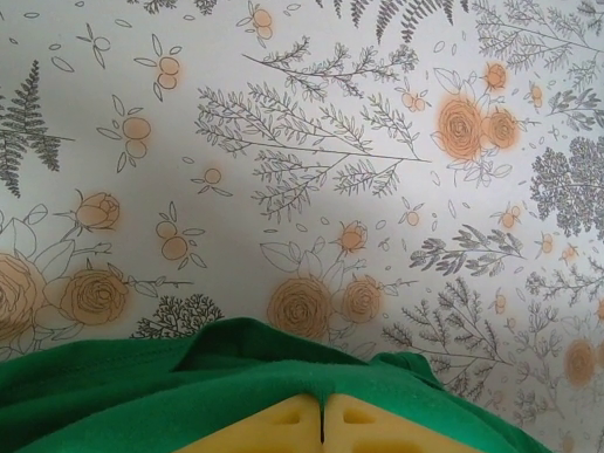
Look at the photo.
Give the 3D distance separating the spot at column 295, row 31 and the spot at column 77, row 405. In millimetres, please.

In the real scene, the spot at column 295, row 31 and the spot at column 77, row 405 are separated by 222 mm, point to point.

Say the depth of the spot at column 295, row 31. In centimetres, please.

Relative to the camera, the spot at column 295, row 31 sits at a depth of 26.8 cm.

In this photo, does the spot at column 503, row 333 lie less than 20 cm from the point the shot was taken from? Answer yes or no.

No

